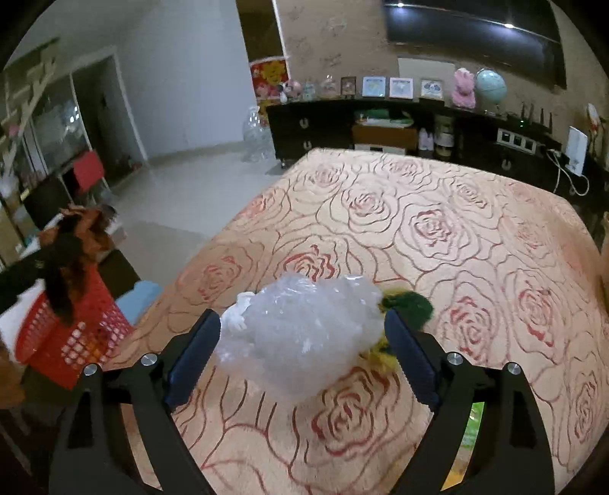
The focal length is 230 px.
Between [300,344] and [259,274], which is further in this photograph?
[259,274]

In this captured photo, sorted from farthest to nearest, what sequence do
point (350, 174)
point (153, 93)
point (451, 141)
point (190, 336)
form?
point (153, 93)
point (451, 141)
point (350, 174)
point (190, 336)

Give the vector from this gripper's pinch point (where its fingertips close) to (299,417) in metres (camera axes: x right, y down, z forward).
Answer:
(-0.003, 0.079, 0.005)

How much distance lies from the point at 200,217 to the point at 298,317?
1243mm

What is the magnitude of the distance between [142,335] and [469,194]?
49.3cm

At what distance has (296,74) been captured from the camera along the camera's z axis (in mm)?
1366

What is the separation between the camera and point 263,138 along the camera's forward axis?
1665 mm

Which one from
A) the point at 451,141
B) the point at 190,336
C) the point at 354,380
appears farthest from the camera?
the point at 451,141

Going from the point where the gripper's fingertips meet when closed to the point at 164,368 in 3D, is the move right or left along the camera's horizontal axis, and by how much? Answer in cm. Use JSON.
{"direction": "left", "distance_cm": 5.0}

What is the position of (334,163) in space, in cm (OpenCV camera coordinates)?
(6.4, -17.1, 44.0)

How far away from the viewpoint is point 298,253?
0.261 metres

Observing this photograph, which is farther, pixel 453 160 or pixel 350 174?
pixel 453 160

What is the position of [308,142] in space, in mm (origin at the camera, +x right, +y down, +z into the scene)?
(33, -629, 1273)

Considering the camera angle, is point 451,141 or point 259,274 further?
point 451,141

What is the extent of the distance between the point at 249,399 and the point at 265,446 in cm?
4.0

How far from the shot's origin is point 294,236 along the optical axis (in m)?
0.285

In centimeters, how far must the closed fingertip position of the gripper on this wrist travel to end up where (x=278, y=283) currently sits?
2.3

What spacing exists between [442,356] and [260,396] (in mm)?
135

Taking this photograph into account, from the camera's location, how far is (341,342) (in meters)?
0.121

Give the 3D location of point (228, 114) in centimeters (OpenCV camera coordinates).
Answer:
(-69.8, -128.4, 186.1)

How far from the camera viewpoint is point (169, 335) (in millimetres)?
198

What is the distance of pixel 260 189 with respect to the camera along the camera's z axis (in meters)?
1.326

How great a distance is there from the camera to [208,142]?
7.213 feet

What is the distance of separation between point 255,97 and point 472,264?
1.979 m

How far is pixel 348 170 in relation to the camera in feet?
1.339

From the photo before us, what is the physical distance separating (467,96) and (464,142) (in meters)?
0.254

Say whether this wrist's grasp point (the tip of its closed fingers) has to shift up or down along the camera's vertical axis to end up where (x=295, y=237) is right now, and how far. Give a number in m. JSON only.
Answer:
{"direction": "up", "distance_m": 0.053}
